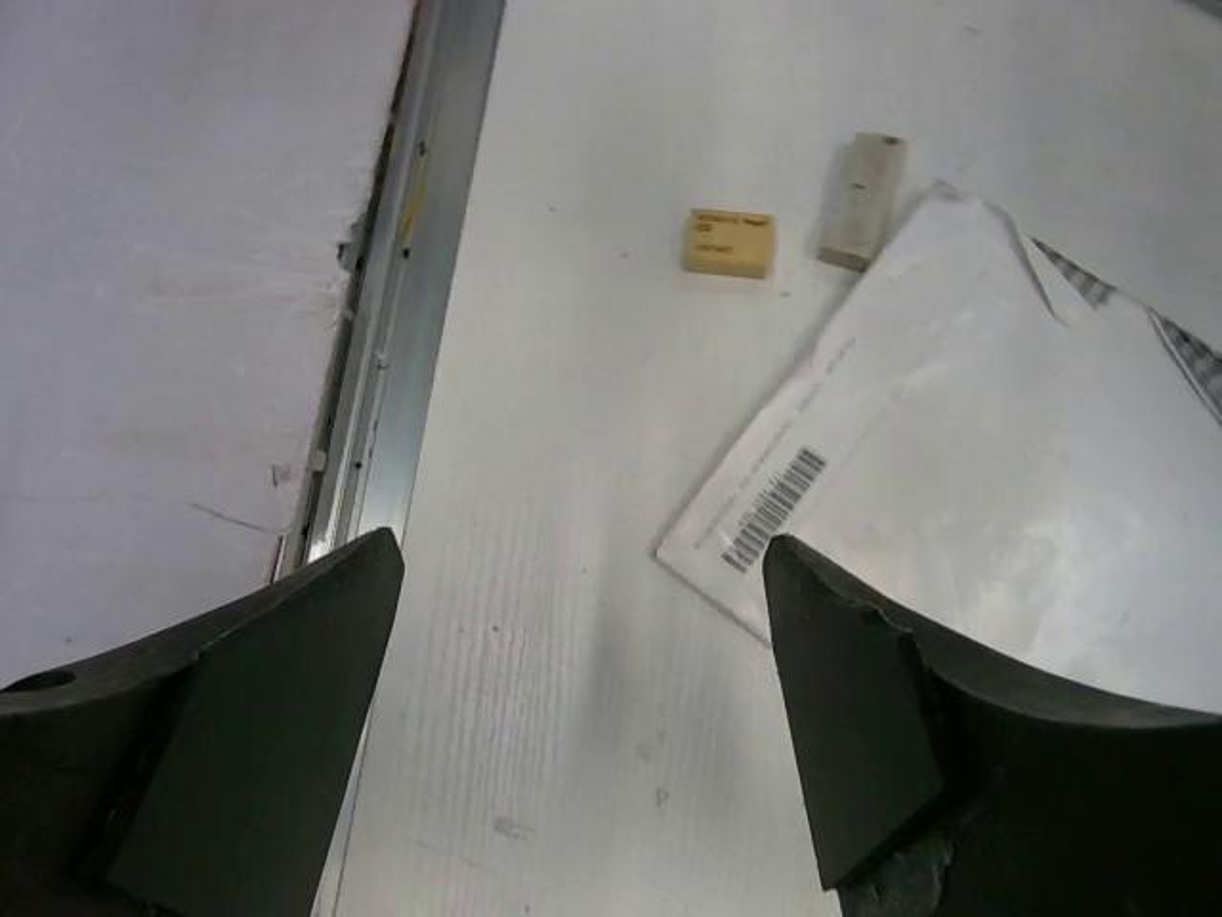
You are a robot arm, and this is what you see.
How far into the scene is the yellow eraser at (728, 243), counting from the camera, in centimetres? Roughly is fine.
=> About 29 centimetres.
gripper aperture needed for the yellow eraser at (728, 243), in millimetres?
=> About 33 millimetres.
